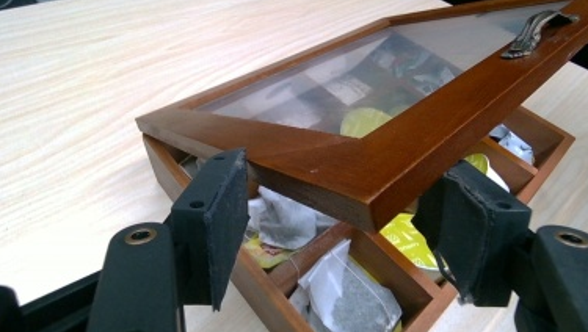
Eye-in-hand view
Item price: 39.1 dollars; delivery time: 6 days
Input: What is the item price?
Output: 39.1 dollars
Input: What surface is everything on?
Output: A pale wood-grain tabletop
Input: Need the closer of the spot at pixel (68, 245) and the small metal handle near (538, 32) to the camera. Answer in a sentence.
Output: The small metal handle near (538, 32) is closer to the camera.
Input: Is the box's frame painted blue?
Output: No, the box's frame is brown.
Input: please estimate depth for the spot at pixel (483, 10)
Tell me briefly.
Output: Around 10.1 inches.
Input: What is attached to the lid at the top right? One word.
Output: Handle
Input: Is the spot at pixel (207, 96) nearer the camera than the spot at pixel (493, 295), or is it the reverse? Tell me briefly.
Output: Going with the spot at pixel (493, 295).
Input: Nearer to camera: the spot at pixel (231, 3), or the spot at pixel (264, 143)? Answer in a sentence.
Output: That's the spot at pixel (264, 143).
